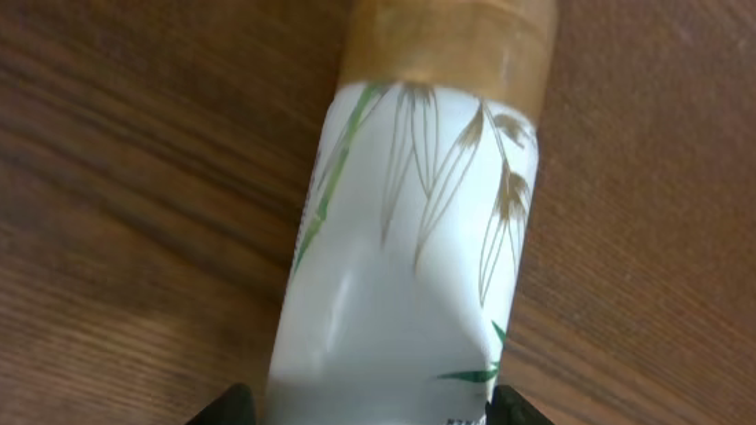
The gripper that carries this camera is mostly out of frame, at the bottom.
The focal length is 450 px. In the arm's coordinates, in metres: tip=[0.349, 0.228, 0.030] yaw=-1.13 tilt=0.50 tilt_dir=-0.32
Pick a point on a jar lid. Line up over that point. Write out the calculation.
Jar lid: pixel (470, 46)
Spot straight below the gripper: (366, 410)
Error right in the picture ≈ 0.018 m
Error up in the picture ≈ 0.075 m
Picture right, in the arm's axes = (cos(yaw), sin(yaw)) = (cos(-1.13), sin(-1.13)) = (0.427, -0.904)
Picture up, in the arm's axes = (-sin(yaw), cos(yaw)) = (0.904, 0.427)
Move = error right × picture right + error up × picture up = 0.018 × (0.427, -0.904) + 0.075 × (0.904, 0.427) = (0.075, 0.016) m
Target = tip + move = (0.349, 0.228) + (0.075, 0.016) = (0.424, 0.244) m
Length of the move = √(0.075² + 0.016²) = 0.077 m
Lined up before the move (within 0.02 m)? 0.077 ≥ 0.02, so no
